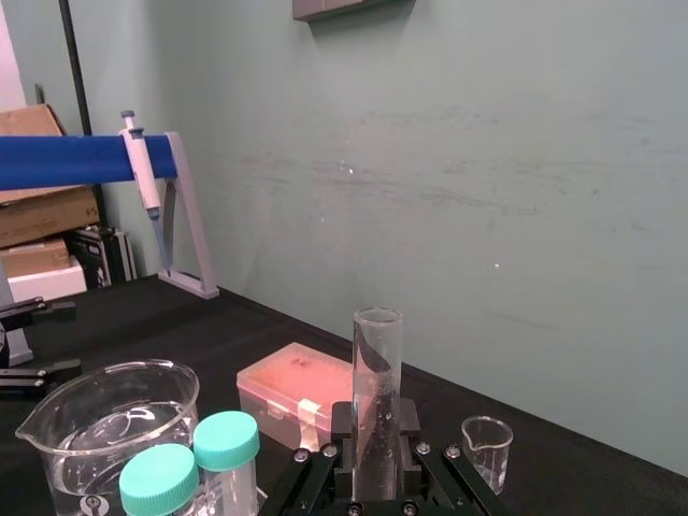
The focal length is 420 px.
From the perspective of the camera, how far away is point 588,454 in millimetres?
379

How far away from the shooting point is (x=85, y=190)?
1637mm

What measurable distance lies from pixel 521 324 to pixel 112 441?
631mm

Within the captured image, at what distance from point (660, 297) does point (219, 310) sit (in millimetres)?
646

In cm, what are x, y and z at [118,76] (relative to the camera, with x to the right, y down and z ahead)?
(-78.4, -64.3, 143.3)

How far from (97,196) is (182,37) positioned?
1.612 feet

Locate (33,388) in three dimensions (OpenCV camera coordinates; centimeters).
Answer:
(-24.2, 9.6, 32.3)

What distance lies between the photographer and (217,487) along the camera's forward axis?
0.729ft

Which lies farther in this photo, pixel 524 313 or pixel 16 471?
pixel 524 313

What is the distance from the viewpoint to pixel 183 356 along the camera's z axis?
1.794 feet

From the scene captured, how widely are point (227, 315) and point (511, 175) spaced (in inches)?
19.63

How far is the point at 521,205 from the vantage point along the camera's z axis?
2.183 ft

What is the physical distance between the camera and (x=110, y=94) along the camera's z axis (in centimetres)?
150.8

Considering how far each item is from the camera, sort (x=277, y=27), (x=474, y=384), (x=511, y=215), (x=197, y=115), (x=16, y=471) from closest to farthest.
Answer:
(x=16, y=471), (x=511, y=215), (x=474, y=384), (x=277, y=27), (x=197, y=115)

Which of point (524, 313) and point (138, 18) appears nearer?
point (524, 313)

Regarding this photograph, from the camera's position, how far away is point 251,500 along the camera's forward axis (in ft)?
0.768

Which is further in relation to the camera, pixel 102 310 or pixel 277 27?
pixel 277 27

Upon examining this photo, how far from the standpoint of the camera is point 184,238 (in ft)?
4.511

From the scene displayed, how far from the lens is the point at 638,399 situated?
2.043 ft

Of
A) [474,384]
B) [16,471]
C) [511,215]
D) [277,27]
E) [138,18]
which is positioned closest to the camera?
[16,471]

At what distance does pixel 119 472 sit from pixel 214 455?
58 mm

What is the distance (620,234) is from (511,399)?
0.348m

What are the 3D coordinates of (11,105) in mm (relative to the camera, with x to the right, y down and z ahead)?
(-1732, -818, 2158)
